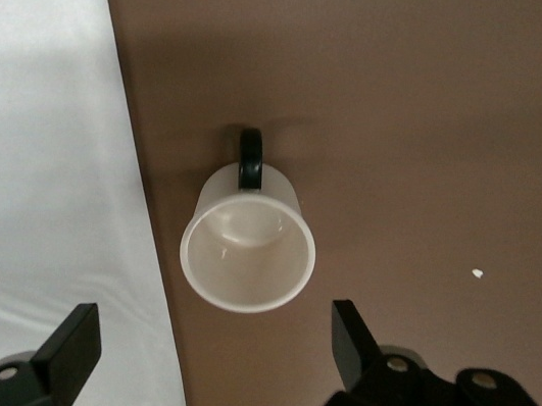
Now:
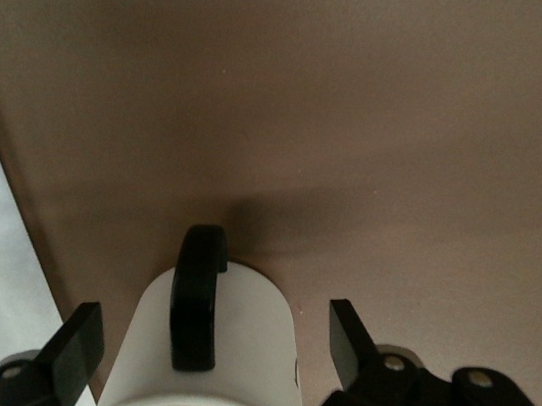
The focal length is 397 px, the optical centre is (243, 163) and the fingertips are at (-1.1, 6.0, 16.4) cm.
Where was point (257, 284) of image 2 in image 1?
[280, 177]
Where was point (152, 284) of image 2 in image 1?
[212, 176]
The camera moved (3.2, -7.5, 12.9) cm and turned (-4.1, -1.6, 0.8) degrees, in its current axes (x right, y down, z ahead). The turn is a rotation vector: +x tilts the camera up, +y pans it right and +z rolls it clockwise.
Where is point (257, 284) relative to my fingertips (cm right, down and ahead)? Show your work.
Match in image 1: (280, 177)
Lens distortion: small
Corrected for the turn = (280, 177) rotated by (4.1, 1.6, -0.8) degrees = (291, 148)
Parallax in y = 148 − 284 = -136 px
Pixels from centre = 148 − 163 = -15 px
Depth = (focal length × move down − pixels from centre × move ahead) ÷ parallax = (397 × (-7.5) − (-15) × 12.9) ÷ (-136) = (-2977.5 − (-193.5)) ÷ (-136) = -2784 ÷ (-136) = 20.5 cm
Right of the camera = (x − centre x) × depth ÷ focal length = (257 − 243) × 20.5 ÷ 397 = 0.7 cm
Down from the camera = (y − centre y) × depth ÷ focal length = (284 − 163) × 20.5 ÷ 397 = 6.2 cm
Offset = (right, down, depth) − fingertips = (0.7, 6.2, 20.5) − (-1.1, 6.0, 16.4) = (1.8, 0.2, 4.1) cm
Is that point where the fingertips would close? no
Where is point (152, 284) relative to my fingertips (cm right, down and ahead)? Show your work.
Match in image 1: (212, 176)
Lens distortion: small
Corrected for the turn = (212, 176) rotated by (4.1, 1.6, -0.8) degrees = (223, 148)
Parallax in y = 148 − 284 = -136 px
Pixels from centre = 148 − 163 = -15 px
Depth = (focal length × move down − pixels from centre × move ahead) ÷ parallax = (397 × (-7.5) − (-15) × 12.9) ÷ (-136) = (-2977.5 − (-193.5)) ÷ (-136) = -2784 ÷ (-136) = 20.5 cm
Right of the camera = (x − centre x) × depth ÷ focal length = (152 − 243) × 20.5 ÷ 397 = -4.7 cm
Down from the camera = (y − centre y) × depth ÷ focal length = (284 − 163) × 20.5 ÷ 397 = 6.2 cm
Offset = (right, down, depth) − fingertips = (-4.7, 6.2, 20.5) − (-1.1, 6.0, 16.4) = (-3.6, 0.2, 4.1) cm
Is that point where the fingertips would close? no
